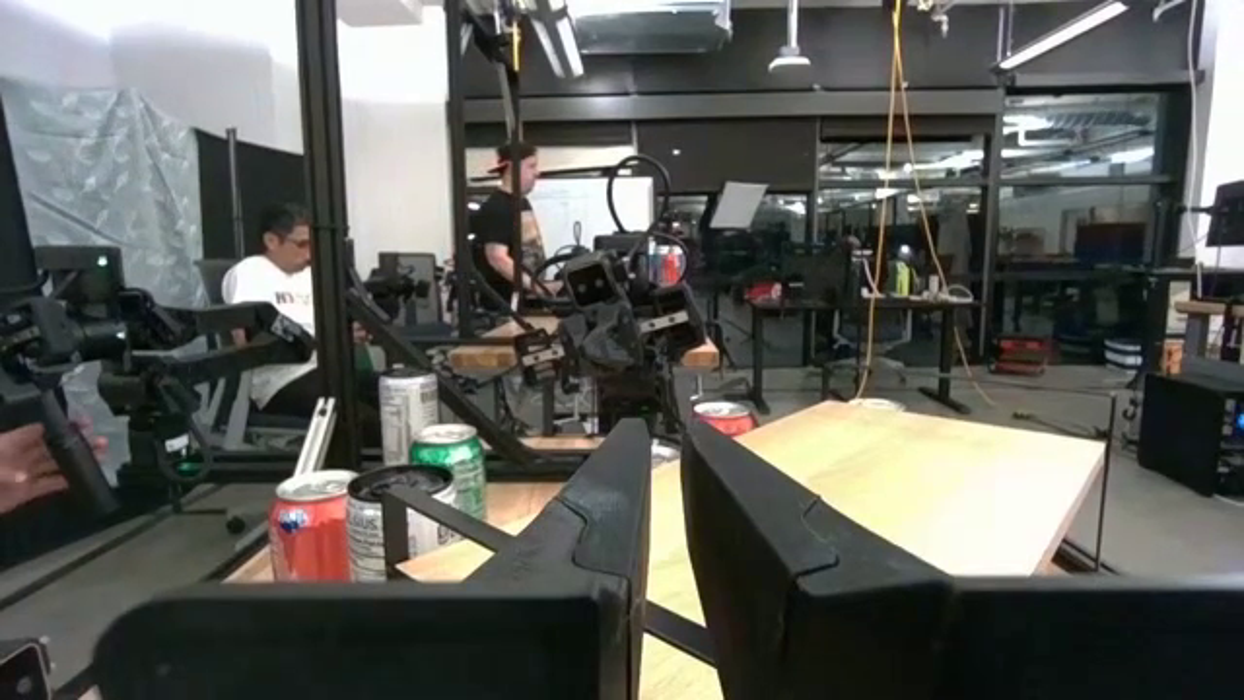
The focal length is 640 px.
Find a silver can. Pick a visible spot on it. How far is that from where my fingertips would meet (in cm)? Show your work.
Where the fingertips would meet: pixel (680, 451), depth ≈ 10.9 cm
Silver can: pixel (409, 385), depth ≈ 63.2 cm
Ahead = object depth - fingertip depth = 63.2 - 10.9 = 52.3 cm
Right of the fingertips ≈ -22.0 cm
Down from the fingertips ≈ 2.4 cm
Straight-line distance = √(ahead² + right² + down²) = √(52.3² + (-22.0)² + 2.4²) = 56.8 cm
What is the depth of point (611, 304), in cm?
59.5
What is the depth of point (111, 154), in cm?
256.5
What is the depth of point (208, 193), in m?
2.92
